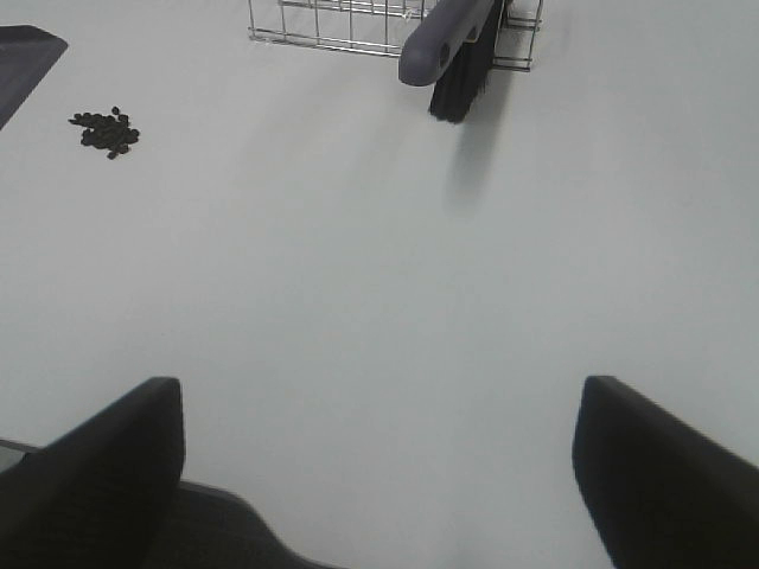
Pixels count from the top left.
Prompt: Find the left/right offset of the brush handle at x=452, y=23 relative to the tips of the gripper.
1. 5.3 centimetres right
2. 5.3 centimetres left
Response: 1

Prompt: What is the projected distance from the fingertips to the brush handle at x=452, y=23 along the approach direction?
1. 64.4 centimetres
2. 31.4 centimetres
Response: 2

